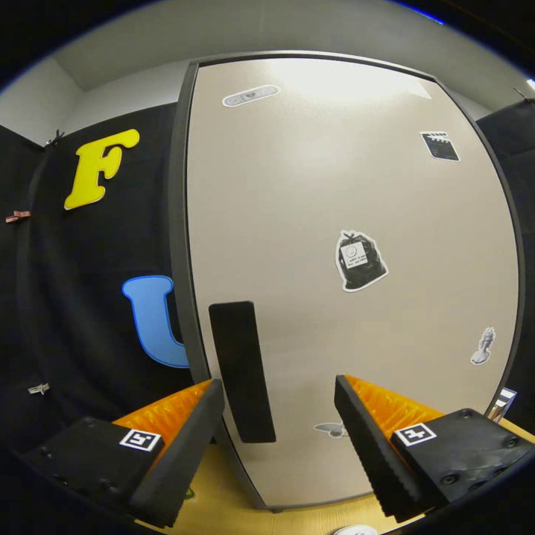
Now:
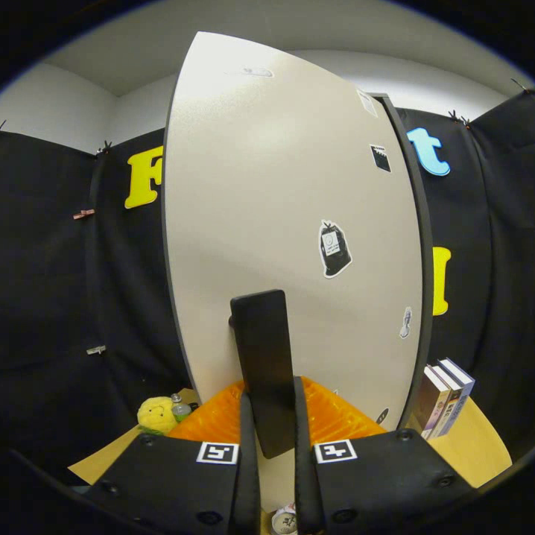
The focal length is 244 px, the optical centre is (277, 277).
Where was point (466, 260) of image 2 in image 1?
hidden
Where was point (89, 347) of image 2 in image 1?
[31, 385]
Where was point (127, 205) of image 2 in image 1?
[66, 205]
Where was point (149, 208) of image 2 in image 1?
[98, 210]
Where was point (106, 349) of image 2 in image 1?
[49, 388]
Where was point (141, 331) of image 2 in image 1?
[87, 367]
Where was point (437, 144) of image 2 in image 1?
hidden
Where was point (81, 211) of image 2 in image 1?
[15, 213]
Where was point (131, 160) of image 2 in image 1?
[81, 150]
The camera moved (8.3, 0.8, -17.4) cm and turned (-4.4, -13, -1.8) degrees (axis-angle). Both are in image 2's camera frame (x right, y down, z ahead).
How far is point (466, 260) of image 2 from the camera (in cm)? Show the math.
Same point in image 1: hidden, so can't triangulate
Depth ~ 68.3 cm
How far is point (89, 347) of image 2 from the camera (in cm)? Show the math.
Same point in image 1: (31, 385)
Lens distortion: too large to triangulate
Depth ~ 74.3 cm
